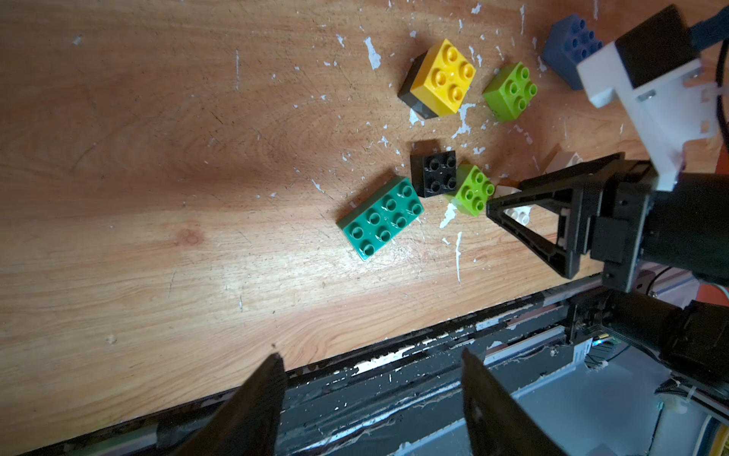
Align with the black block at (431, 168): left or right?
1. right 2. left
1
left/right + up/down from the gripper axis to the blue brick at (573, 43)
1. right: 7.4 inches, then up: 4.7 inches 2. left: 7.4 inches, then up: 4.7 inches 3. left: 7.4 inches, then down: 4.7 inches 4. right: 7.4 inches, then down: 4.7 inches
1
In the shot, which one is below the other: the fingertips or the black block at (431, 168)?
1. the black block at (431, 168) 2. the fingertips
2
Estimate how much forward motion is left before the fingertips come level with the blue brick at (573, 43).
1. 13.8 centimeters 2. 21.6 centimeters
2
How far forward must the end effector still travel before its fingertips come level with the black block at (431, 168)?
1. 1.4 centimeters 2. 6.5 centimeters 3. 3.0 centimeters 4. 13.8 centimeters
4
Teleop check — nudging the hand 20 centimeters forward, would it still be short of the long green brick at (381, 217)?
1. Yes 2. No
2
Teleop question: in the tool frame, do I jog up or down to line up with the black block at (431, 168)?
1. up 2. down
1
